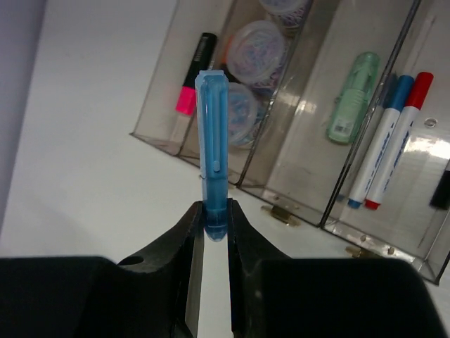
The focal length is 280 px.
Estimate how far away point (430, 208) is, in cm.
22.7
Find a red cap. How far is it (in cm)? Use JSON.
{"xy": [424, 79], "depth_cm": 23.0}
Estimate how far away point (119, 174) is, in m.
0.44
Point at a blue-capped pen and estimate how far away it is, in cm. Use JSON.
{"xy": [211, 82], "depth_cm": 11.8}
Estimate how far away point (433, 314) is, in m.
0.03
